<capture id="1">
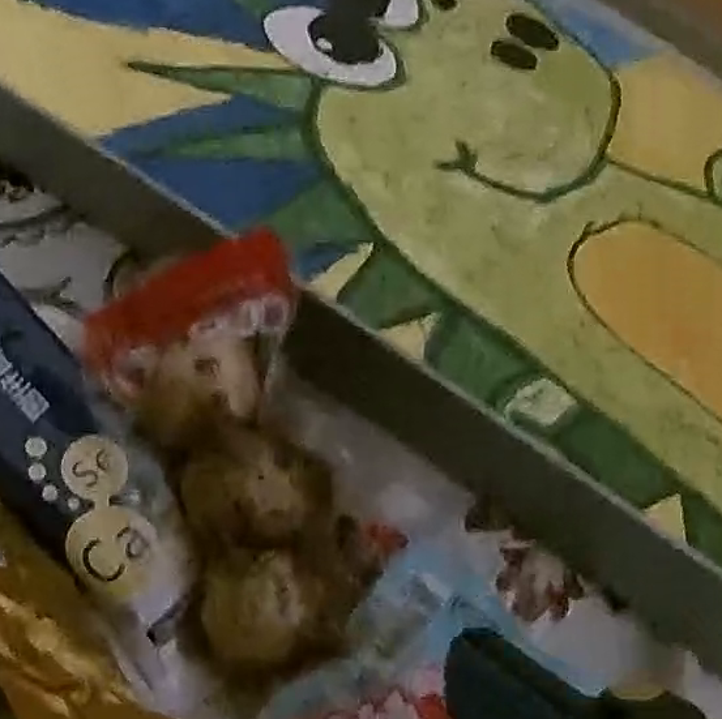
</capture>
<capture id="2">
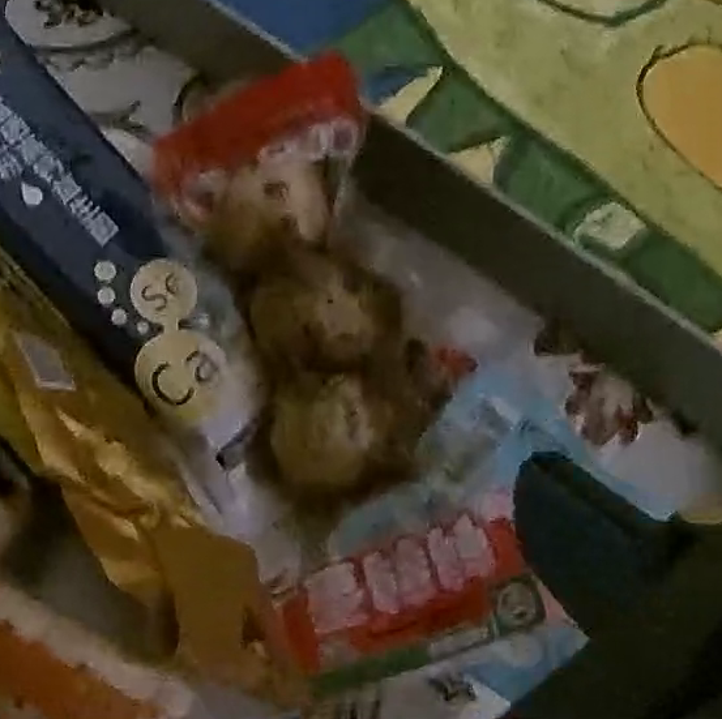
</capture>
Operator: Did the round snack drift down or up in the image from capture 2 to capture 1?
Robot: Down.
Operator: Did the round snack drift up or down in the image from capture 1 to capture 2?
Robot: Up.
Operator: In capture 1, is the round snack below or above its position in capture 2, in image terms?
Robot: Below.
